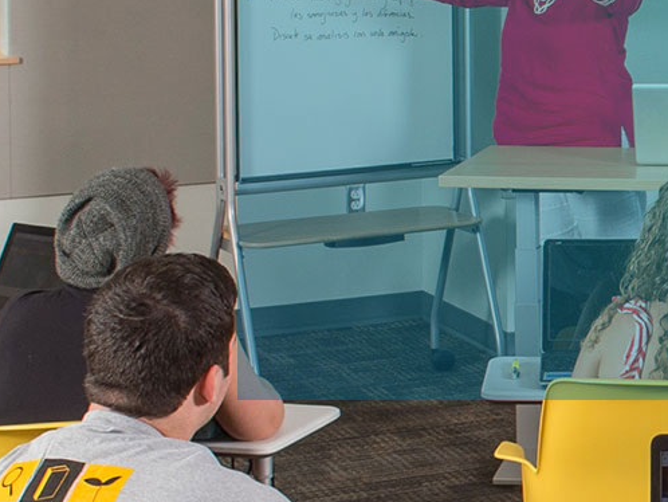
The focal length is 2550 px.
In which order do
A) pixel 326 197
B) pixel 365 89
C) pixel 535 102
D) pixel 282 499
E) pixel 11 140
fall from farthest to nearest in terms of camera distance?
pixel 11 140
pixel 326 197
pixel 365 89
pixel 535 102
pixel 282 499

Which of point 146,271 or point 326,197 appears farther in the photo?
point 326,197

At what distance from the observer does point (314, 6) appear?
4137 mm

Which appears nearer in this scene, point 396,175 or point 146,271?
point 146,271

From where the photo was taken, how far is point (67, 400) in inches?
164

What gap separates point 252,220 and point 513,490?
40.4 inches

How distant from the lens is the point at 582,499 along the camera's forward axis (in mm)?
3993

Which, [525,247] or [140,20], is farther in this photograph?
[140,20]

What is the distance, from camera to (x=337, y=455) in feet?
24.3

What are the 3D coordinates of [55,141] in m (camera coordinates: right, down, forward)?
(-1.00, -0.39, 9.17)

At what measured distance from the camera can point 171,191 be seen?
190 inches

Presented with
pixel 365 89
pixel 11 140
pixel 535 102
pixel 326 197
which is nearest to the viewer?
pixel 535 102

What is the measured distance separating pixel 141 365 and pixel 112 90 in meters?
6.43

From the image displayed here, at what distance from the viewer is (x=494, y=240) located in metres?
3.82

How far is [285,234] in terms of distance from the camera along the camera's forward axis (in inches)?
210

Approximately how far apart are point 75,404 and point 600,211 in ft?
3.11

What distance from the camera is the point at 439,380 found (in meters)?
4.43

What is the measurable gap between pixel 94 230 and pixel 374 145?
66 cm

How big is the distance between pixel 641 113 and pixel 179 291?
978 millimetres

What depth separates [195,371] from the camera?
117 inches

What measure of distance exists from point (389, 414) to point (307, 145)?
117 inches

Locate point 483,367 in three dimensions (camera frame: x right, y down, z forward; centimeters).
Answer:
(25, 19, 422)

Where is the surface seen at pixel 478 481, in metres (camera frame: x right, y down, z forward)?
(0.39, 0.63, 6.99)
